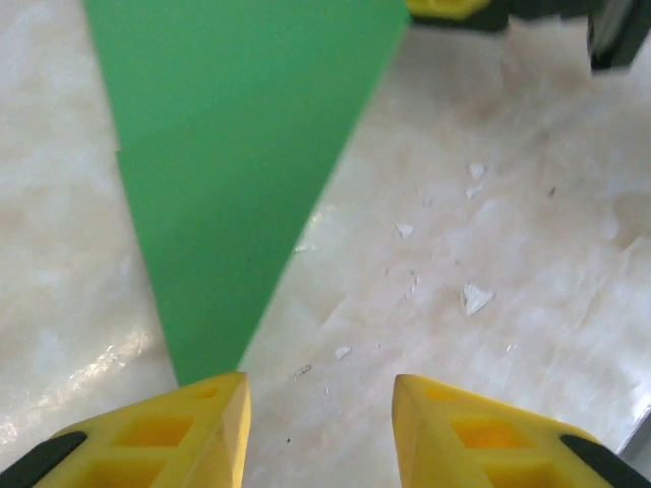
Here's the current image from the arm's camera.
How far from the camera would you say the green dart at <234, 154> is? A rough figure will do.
roughly 146 mm

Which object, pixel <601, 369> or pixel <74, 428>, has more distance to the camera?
pixel <601, 369>

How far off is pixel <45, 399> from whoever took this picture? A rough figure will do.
roughly 119 mm

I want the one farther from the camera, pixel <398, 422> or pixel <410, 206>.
pixel <410, 206>

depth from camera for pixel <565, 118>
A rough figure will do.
roughly 201 mm

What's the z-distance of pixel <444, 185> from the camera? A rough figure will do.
roughly 173 mm

